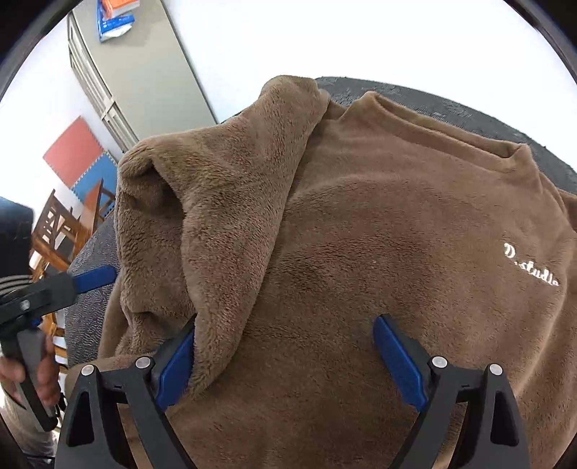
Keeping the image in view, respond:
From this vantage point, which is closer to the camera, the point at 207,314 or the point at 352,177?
the point at 207,314

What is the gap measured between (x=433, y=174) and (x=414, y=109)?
10.29 inches

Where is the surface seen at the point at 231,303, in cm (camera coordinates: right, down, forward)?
(-2.9, 2.7, 10.8)

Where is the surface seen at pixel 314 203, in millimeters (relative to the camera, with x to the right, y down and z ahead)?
(20, -37, 173)

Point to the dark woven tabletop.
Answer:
(451, 105)

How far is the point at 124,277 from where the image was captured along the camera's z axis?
0.320 ft

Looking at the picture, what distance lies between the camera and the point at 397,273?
13.4 centimetres

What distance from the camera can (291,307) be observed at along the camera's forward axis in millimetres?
133

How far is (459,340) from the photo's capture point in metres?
0.100

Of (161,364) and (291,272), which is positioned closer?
(161,364)

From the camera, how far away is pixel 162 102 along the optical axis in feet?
2.253

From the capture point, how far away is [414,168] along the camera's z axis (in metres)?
0.184

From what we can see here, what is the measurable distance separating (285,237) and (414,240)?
0.095 metres

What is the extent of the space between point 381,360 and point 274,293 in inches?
3.02

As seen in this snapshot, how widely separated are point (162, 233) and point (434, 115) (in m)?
0.456

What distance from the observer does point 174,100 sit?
2.364ft

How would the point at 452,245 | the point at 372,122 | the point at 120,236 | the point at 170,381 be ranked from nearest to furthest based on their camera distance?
the point at 170,381
the point at 120,236
the point at 452,245
the point at 372,122

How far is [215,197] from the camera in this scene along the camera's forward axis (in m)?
0.109
